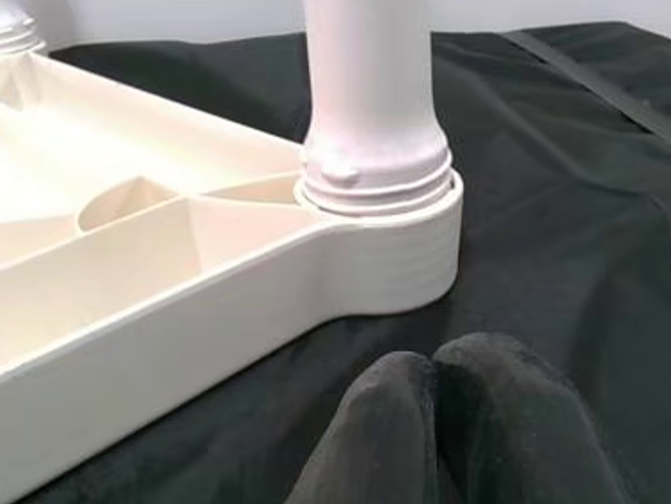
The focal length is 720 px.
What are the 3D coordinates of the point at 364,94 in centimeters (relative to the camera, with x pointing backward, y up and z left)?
(-18.6, 4.0, -0.8)

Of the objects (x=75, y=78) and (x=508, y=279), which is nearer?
(x=508, y=279)

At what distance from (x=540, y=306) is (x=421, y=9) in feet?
0.28

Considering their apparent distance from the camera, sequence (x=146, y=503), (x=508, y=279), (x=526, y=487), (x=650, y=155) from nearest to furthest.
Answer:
(x=526, y=487) → (x=146, y=503) → (x=508, y=279) → (x=650, y=155)

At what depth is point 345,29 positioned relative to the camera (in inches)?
7.12

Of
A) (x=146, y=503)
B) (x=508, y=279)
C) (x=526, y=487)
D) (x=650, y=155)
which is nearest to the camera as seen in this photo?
(x=526, y=487)

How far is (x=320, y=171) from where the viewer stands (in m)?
0.20

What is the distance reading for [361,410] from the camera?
0.07m

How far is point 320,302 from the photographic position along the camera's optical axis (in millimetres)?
195

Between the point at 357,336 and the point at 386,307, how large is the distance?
12mm

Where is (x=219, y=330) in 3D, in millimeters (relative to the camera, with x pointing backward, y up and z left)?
(-178, -20, 28)

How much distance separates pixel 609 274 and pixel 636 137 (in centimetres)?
12.4

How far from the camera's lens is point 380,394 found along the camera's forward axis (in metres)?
0.08

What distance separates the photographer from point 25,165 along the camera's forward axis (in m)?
0.31

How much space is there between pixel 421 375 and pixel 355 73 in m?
0.12

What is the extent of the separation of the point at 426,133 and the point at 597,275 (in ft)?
0.22

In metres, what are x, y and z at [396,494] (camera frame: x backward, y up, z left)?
(-0.061, -0.021, -0.005)

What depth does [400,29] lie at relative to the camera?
18.1 cm

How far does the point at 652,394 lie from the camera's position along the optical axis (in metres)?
0.17

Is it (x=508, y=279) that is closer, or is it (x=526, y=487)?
(x=526, y=487)

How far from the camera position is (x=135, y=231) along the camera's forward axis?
208 mm

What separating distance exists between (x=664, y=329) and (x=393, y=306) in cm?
7.4

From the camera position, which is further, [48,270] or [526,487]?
[48,270]
